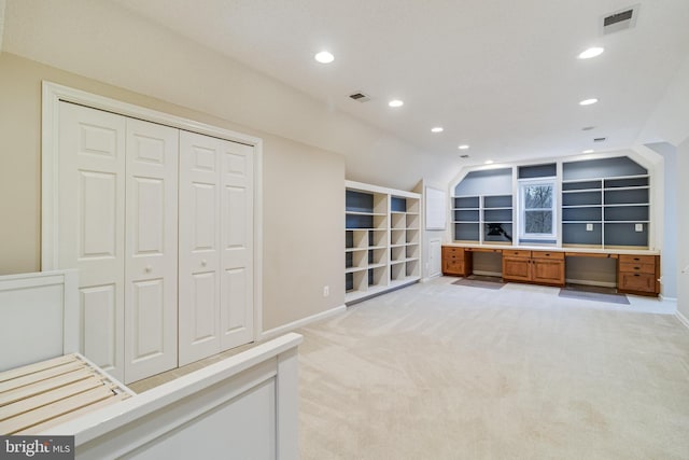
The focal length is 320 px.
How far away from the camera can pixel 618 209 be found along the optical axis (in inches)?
238

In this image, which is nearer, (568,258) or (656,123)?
(656,123)

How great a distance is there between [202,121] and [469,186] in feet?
21.5

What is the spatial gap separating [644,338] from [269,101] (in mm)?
4708

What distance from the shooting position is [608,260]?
6.14 meters

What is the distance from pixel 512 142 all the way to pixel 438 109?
2282mm

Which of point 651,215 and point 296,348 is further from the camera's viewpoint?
point 651,215

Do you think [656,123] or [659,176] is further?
[659,176]

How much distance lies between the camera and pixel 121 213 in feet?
7.86

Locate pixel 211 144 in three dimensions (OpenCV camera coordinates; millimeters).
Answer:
(-1246, -797, 2971)

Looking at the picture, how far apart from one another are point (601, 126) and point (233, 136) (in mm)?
4874

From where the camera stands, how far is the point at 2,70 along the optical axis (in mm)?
1877

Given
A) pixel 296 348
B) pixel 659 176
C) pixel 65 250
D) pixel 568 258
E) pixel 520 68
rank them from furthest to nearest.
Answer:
pixel 568 258
pixel 659 176
pixel 520 68
pixel 65 250
pixel 296 348

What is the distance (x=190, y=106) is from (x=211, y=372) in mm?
2536

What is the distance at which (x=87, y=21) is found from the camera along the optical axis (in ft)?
6.28

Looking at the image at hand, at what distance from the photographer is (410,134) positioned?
481 cm

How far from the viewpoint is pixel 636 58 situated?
2613mm

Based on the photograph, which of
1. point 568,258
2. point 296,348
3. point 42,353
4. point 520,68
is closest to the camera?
point 296,348

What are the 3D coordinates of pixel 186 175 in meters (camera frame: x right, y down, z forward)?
(-1.39, -0.48, 2.79)

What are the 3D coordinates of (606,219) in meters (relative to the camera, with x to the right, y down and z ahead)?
(5.05, -0.21, 6.11)

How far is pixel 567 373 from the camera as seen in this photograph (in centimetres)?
269

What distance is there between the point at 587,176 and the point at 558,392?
5.56m

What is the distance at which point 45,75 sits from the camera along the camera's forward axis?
203cm
